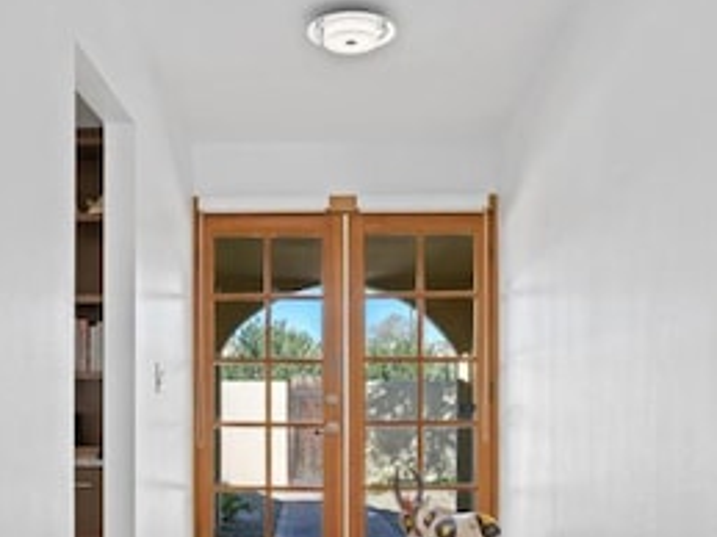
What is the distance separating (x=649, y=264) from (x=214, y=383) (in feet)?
9.96

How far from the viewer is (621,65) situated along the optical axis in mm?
3105

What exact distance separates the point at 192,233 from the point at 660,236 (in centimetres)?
312

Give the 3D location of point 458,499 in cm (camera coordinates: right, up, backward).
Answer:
(56, -130, -526)

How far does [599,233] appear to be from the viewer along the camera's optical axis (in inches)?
130

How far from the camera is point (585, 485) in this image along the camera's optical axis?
3.37m

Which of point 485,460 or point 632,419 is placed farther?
point 485,460

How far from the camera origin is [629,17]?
9.96 ft

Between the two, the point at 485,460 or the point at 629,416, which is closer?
the point at 629,416

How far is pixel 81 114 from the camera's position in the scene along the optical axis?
4464mm

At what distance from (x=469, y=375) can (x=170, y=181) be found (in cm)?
196

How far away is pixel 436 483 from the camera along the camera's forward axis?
5257 millimetres

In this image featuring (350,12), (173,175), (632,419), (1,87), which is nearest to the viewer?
(1,87)

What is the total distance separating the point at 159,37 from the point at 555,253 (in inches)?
71.2

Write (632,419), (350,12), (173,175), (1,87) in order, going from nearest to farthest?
(1,87) < (632,419) < (350,12) < (173,175)

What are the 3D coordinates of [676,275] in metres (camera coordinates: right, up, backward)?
(0.82, -0.03, -2.53)

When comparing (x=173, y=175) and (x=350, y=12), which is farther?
(x=173, y=175)

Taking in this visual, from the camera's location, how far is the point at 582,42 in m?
3.61

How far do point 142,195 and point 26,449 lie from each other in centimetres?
168

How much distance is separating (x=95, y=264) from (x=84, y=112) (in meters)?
0.82

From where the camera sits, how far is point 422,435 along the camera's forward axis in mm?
5290

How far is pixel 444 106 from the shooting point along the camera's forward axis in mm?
4849

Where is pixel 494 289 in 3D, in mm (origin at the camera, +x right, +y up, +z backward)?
(747, -128, -5363)
